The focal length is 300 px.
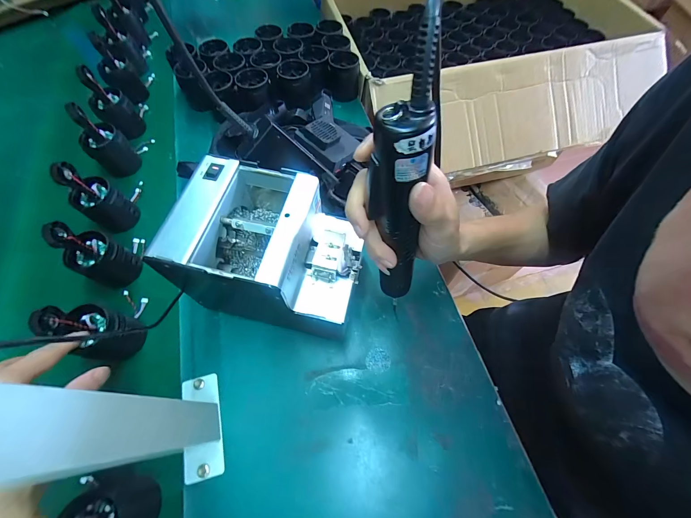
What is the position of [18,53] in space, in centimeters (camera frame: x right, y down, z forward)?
(-77.4, -48.7, 70.5)

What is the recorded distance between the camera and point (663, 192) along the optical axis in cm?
21.0

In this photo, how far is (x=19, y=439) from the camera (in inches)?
5.09

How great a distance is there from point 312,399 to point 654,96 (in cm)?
40.0

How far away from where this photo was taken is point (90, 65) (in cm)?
76.0

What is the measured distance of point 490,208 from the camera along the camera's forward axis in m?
0.90

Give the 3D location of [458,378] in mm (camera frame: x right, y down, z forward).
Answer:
(132, 139, 349)

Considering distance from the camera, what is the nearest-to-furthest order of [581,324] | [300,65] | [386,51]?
[581,324] < [300,65] < [386,51]

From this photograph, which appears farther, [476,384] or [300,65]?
[300,65]

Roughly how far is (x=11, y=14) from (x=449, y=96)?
1.00 m

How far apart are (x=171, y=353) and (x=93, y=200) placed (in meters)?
0.24

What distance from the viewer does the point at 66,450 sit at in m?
0.15

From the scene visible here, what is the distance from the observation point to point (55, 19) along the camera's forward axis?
712 mm

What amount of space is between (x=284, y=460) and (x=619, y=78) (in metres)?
0.90

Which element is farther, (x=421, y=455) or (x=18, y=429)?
(x=421, y=455)

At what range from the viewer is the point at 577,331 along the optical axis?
26.0 centimetres

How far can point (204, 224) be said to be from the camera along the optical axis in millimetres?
278

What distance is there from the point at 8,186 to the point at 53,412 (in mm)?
525

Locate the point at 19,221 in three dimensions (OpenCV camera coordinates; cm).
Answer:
(-50.7, -5.8, 46.4)

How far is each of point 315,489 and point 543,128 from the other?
75.0 cm

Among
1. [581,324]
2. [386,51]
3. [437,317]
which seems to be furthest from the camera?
[386,51]

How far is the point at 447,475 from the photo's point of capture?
30.8 cm

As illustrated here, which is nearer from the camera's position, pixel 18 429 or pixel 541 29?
pixel 18 429
